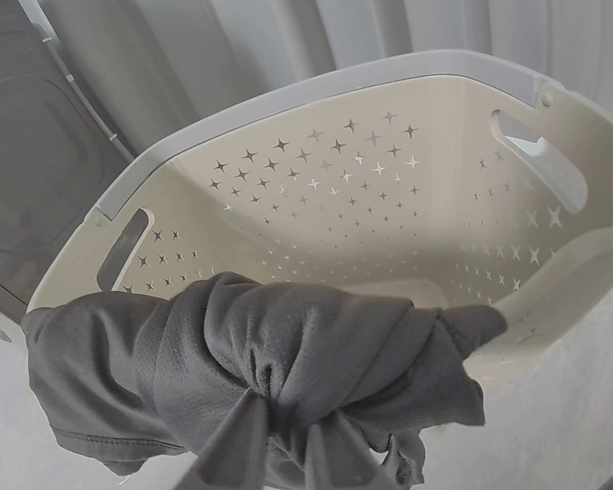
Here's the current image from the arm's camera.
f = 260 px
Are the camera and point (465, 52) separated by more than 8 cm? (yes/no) yes
